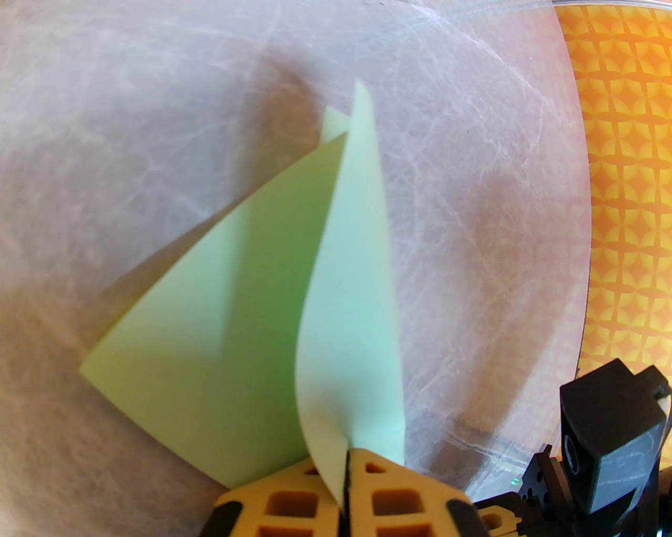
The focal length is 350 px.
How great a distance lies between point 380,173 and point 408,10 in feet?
0.218

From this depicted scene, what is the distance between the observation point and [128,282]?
53mm

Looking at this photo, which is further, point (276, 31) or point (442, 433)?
point (442, 433)

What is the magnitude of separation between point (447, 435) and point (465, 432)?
0.023 metres

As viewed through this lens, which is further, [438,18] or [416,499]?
[438,18]

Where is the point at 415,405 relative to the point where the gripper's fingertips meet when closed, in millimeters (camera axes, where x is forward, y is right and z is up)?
(27, 34, 1)

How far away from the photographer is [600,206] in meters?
0.450

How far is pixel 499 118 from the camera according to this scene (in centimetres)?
14.2

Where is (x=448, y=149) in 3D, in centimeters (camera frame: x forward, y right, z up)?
(11.2, 4.0, 4.6)

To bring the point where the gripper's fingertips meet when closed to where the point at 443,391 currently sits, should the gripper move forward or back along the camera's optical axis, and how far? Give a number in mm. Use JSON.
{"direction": "forward", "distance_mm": 41}

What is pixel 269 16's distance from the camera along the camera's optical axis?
0.198 feet

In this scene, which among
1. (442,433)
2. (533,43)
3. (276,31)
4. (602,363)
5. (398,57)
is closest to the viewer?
(276,31)

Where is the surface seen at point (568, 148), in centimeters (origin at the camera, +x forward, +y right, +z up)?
(26.8, 23.2, 13.1)

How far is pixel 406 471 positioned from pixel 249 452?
0.123ft

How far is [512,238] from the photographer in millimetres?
163

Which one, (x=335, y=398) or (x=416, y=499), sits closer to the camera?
(x=416, y=499)

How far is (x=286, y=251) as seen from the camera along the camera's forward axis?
7.5 cm

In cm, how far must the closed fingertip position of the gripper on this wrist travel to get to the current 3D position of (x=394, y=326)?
4.2

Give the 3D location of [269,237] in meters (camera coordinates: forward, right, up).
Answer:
(0.072, -0.013, 0.009)

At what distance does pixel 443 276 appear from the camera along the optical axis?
11.8cm

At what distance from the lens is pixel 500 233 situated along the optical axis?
0.150 meters

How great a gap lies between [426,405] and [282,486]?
7.3 centimetres

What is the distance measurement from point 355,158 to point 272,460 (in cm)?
7.9

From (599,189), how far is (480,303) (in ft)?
1.686

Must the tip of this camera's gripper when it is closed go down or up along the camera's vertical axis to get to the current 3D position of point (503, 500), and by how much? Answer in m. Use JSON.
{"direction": "down", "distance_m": 0.069}

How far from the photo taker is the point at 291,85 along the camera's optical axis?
68 mm

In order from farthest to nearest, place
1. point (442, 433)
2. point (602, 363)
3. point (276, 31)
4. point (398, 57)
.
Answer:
point (602, 363) → point (442, 433) → point (398, 57) → point (276, 31)
